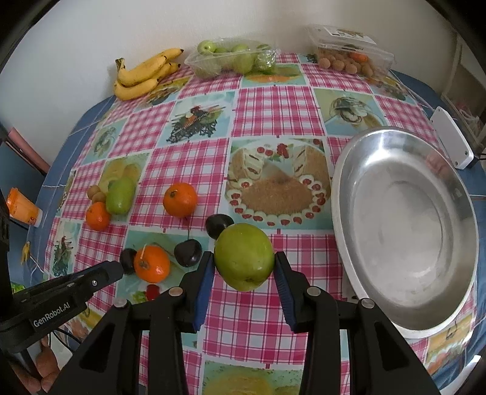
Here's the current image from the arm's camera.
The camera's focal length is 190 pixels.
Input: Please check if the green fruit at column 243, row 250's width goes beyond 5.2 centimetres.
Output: No
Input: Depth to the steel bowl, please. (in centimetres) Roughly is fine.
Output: 16 centimetres
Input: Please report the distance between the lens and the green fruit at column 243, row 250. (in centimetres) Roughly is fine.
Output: 10 centimetres
